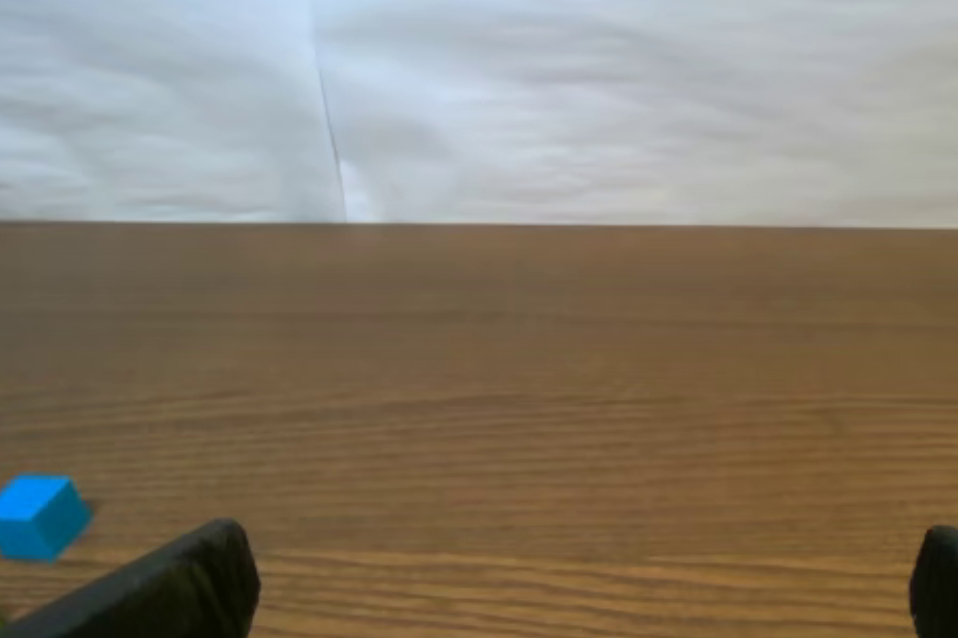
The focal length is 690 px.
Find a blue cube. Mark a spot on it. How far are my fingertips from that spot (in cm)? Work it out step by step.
Where the fingertips would meet: pixel (581, 558), depth ~ 9.9 cm
Blue cube: pixel (30, 516), depth ~ 29.9 cm
Forward = object depth - fingertip depth = 29.9 - 9.9 = 20.0 cm
Right of the fingertips ~ -24.3 cm
Down from the fingertips ~ 4.3 cm
Distance = sqrt(forward**2 + right**2 + down**2) = sqrt(20.0**2 + (-24.3)**2 + 4.3**2) = 31.8 cm
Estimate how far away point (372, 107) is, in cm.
58.2
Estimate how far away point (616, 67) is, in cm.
55.8
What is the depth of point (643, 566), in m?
0.310
